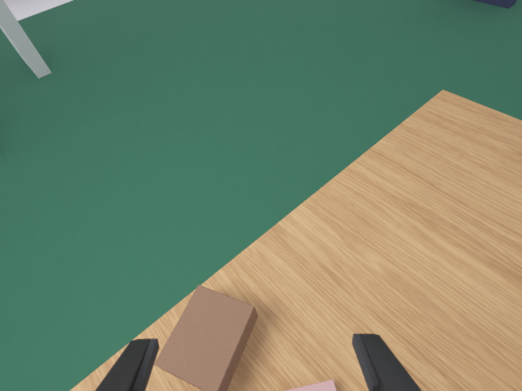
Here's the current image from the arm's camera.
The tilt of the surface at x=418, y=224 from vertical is 90 degrees.
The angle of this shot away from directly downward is 39 degrees.
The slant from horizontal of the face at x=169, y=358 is 0 degrees.
